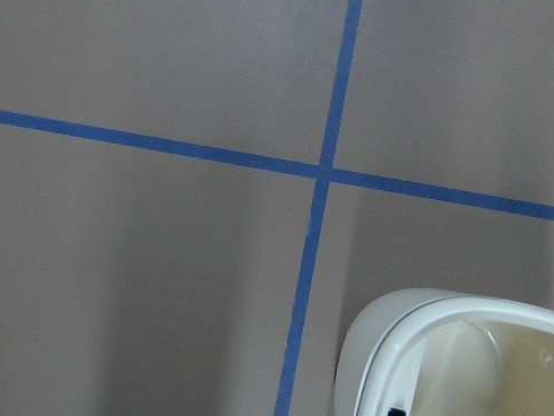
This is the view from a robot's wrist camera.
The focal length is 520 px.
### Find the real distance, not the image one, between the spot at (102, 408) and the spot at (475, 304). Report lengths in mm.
272 mm

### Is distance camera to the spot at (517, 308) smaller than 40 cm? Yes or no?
Yes

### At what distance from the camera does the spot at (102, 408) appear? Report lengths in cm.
37.3 cm

